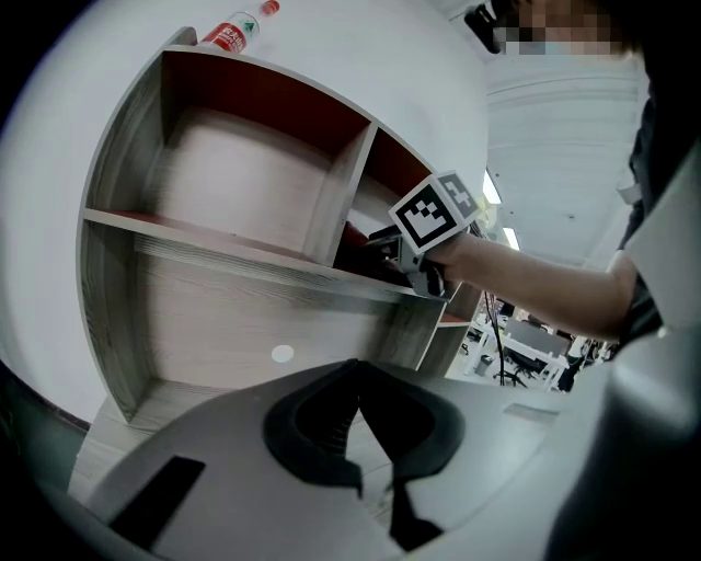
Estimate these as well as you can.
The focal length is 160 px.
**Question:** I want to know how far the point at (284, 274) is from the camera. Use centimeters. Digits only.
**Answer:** 29.5

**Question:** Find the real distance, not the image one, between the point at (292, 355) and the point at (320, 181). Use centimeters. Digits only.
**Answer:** 37.8

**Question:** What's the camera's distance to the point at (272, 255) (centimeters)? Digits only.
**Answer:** 16.4

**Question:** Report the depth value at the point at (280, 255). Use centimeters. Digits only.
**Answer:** 16.9

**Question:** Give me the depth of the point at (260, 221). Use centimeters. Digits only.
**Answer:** 25.7

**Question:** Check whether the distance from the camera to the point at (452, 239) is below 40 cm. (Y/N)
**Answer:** Y

